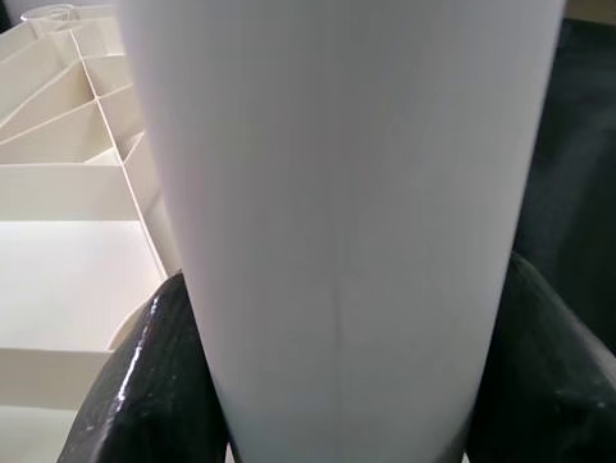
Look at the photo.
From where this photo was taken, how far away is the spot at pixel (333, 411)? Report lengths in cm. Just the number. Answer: 5.9
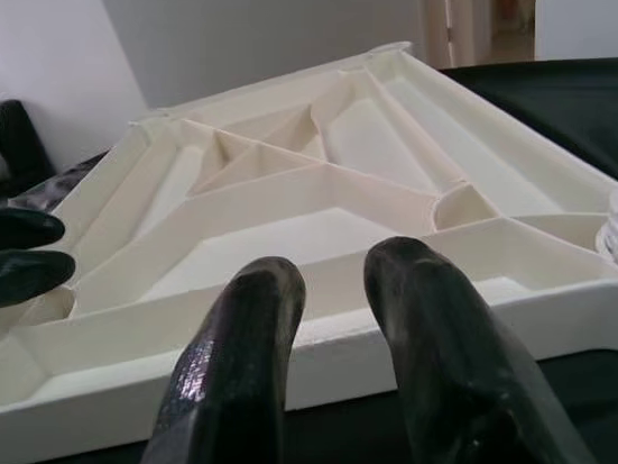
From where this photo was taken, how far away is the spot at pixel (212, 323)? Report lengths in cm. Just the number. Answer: 7.0
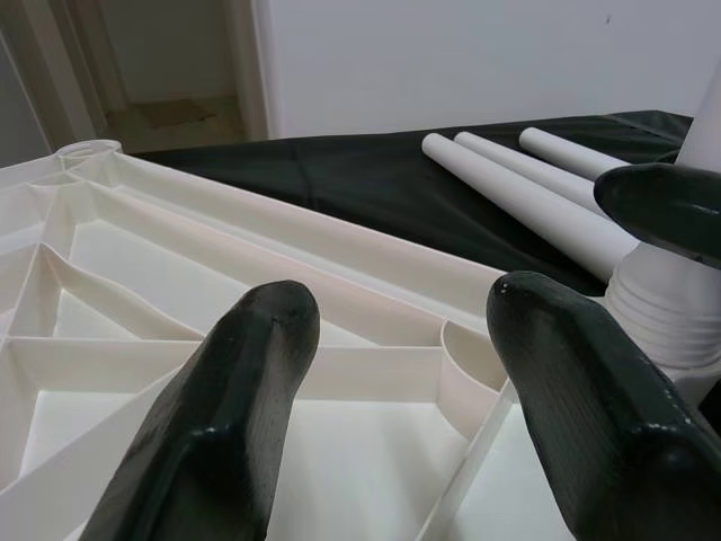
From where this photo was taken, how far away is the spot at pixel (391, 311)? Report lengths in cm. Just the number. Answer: 20.3
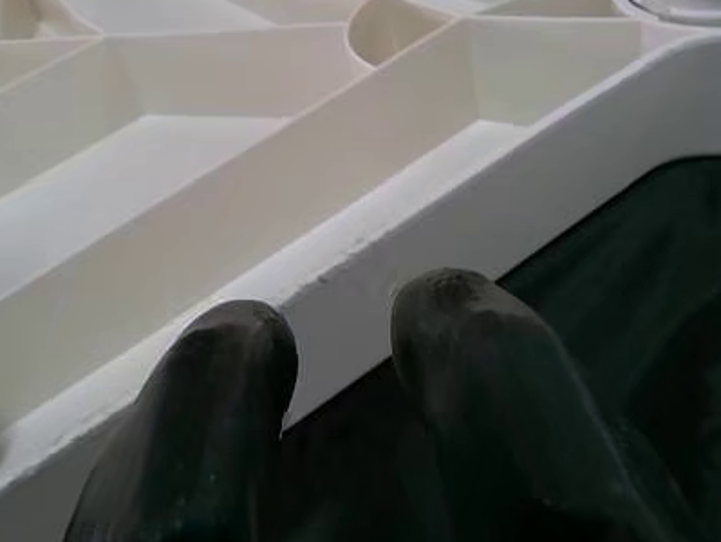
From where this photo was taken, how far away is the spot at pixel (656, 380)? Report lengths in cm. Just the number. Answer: 13.3
